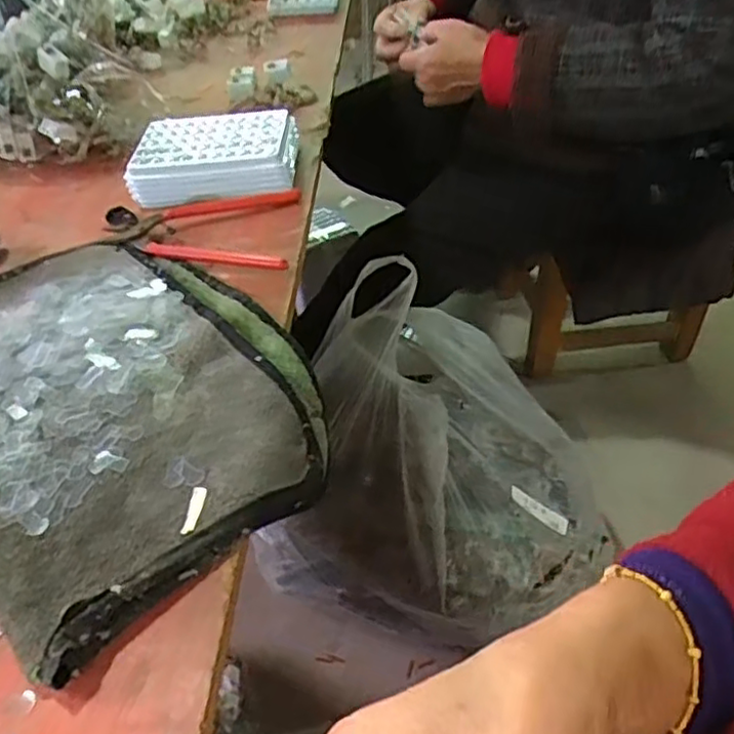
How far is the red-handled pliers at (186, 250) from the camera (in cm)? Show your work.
Edge pixels: (114, 229), (297, 203)
Real size across the view ≈ 13.5 cm
Size in pixels = √((297 − 114)² + (229 − 203)²) = 185 px
Focal length ≈ 680 px
Depth = focal length × real size / size in pixels = 680 × 13.5 / 185 = 49.6 cm
